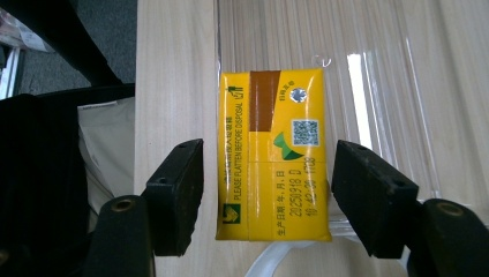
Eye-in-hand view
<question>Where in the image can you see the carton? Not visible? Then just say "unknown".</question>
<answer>column 273, row 152</answer>
